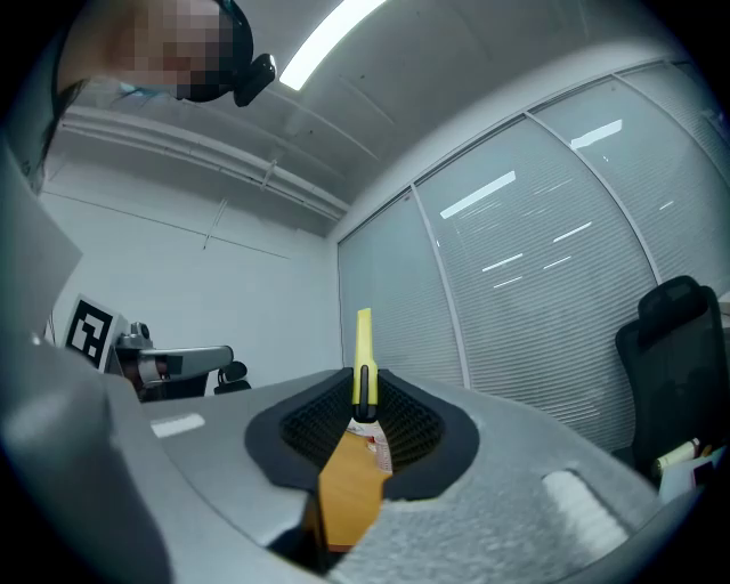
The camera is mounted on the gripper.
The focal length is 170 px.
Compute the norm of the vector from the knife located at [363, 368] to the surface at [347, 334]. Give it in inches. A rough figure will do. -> ~59in
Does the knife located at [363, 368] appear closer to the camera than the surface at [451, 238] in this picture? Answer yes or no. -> yes
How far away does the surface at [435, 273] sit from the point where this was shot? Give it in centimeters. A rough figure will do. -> ~104cm
